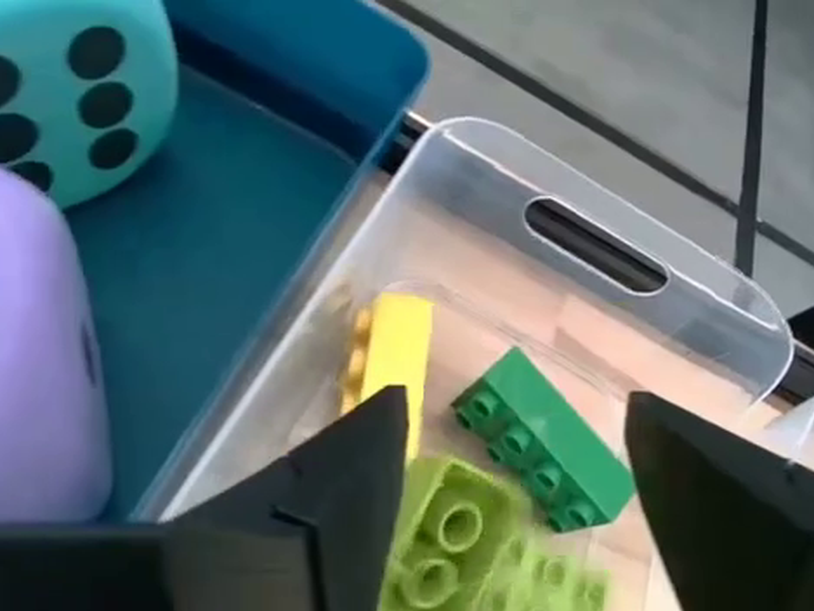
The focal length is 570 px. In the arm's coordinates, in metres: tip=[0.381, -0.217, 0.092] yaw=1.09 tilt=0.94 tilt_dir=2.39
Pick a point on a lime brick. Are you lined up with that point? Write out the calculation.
Lime brick: pixel (466, 532)
Going straight down, the gripper lands at: (425, 486)
Gap right in the image ≈ 0.012 m
Gap up in the image ≈ -0.011 m
Image right, in the arm's axes = (cos(yaw), sin(yaw)) = (cos(1.09), sin(1.09)) = (0.462, 0.887)
Image up, in the arm's axes = (-sin(yaw), cos(yaw)) = (-0.887, 0.462)
Move = gap right * image right + gap up * image up = 0.012 * (0.462, 0.887) + (-0.011) * (-0.887, 0.462) = (0.015, 0.006) m
New position = tip + move = (0.381, -0.217) + (0.015, 0.006) = (0.396, -0.211) m
Length of the move = sqrt(0.015^2 + 0.006^2) = 0.016 m
Lined up (within 0.02 m)? 0.016 < 0.02, so yes
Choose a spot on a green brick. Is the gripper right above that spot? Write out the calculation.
Green brick: pixel (544, 433)
Going straight down, the gripper lands at: (425, 486)
Gap right in the image ≈ 0.041 m
Gap up in the image ≈ 0.023 m
Image right, in the arm's axes = (cos(yaw), sin(yaw)) = (cos(1.09), sin(1.09)) = (0.462, 0.887)
Image up, in the arm's axes = (-sin(yaw), cos(yaw)) = (-0.887, 0.462)
Move = gap right * image right + gap up * image up = 0.041 * (0.462, 0.887) + 0.023 * (-0.887, 0.462) = (-0.001, 0.047) m
New position = tip + move = (0.381, -0.217) + (-0.001, 0.047) = (0.380, -0.170) m
Length of the move = sqrt((-0.001)^2 + 0.047^2) = 0.047 m
Lined up (within 0.02 m)? 0.047 >= 0.02, so no
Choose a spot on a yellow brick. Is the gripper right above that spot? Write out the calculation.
Yellow brick: pixel (382, 339)
Going straight down, the gripper lands at: (425, 486)
Gap right in the image ≈ -0.016 m
Gap up in the image ≈ 0.046 m
Image right, in the arm's axes = (cos(yaw), sin(yaw)) = (cos(1.09), sin(1.09)) = (0.462, 0.887)
Image up, in the arm's axes = (-sin(yaw), cos(yaw)) = (-0.887, 0.462)
Move = gap right * image right + gap up * image up = -0.016 * (0.462, 0.887) + 0.046 * (-0.887, 0.462) = (-0.048, 0.007) m
New position = tip + move = (0.381, -0.217) + (-0.048, 0.007) = (0.333, -0.210) m
Length of the move = sqrt((-0.048)^2 + 0.007^2) = 0.049 m
Lined up (within 0.02 m)? 0.049 >= 0.02, so no
